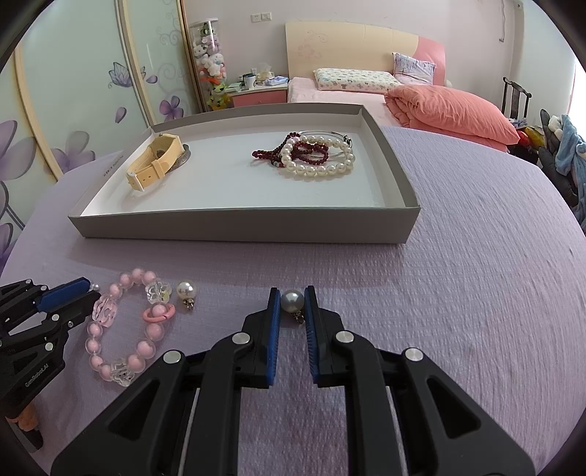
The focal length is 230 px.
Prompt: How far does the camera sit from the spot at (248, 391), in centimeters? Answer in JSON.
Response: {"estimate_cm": 9.5}

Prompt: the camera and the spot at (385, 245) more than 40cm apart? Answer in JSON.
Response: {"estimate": false}

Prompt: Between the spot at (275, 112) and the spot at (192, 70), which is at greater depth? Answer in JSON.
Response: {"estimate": "spot at (192, 70)"}

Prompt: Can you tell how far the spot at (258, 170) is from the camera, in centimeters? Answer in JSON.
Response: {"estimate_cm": 21.3}

